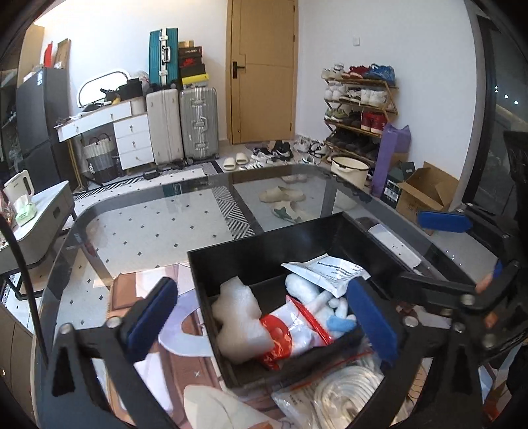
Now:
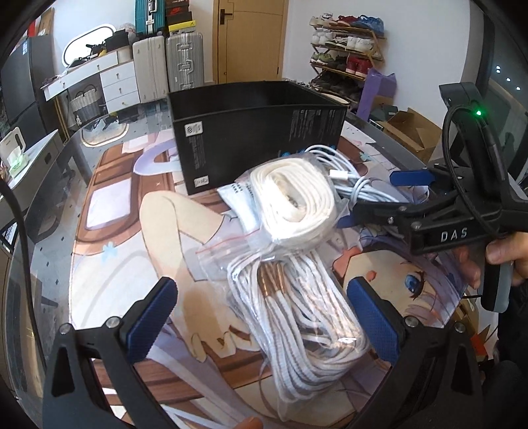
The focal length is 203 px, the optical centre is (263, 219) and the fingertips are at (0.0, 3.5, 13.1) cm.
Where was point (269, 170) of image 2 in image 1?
[333, 393]
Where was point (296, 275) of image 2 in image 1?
out of view
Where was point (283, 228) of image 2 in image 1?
out of view
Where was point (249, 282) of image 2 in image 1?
out of view
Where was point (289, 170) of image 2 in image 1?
[352, 390]
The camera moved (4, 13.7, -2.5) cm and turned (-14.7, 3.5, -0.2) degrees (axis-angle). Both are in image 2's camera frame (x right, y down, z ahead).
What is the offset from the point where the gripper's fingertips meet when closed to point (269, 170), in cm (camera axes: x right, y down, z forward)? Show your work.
In image 1: (333, 393)
Lens distortion: too large to triangulate
Depth ≈ 15.2 cm
Right of the camera = (x − centre x) × depth / focal length = (269 − 263) × 15.2 / 203 = 0.4 cm
Down from the camera = (y − centre y) × depth / focal length = (170 − 219) × 15.2 / 203 = -3.7 cm
Offset = (right, down, depth) − fingertips = (0.4, -3.7, 15.2) − (0.0, 3.5, 13.1) = (0.4, -7.2, 2.1) cm
Would the fingertips close on that exact spot? no
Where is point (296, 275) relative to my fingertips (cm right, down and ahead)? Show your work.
In image 1: out of view, so can't triangulate
Depth ≈ 11.5 cm
Right of the camera = (x − centre x) × depth / focal length = (296 − 263) × 11.5 / 203 = 1.9 cm
Down from the camera = (y − centre y) × depth / focal length = (275 − 219) × 11.5 / 203 = 3.2 cm
Offset = (right, down, depth) − fingertips = (1.9, 3.2, 11.5) − (0.0, 3.5, 13.1) = (1.9, -0.3, -1.6) cm
Would the fingertips close on that exact spot? yes
